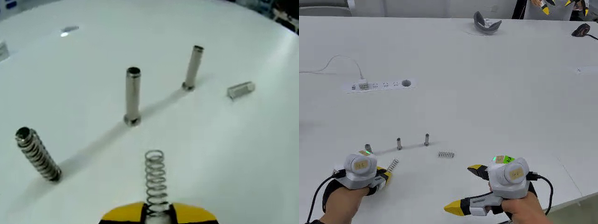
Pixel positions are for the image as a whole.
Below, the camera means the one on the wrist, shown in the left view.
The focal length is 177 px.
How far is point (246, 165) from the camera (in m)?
0.153
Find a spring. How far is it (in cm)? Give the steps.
Position in the image: (156, 179)
Edge pixels: (145, 183), (165, 182)
Size in pixels = sqrt((165 - 145)**2 + (183 - 182)**2) = 20 px
True size ~ 1.6 cm
Distance from the camera = focal length * true size / size in pixels = 177 * 1.6 / 20 = 14.2 cm
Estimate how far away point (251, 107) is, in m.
0.213
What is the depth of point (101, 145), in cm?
15.3
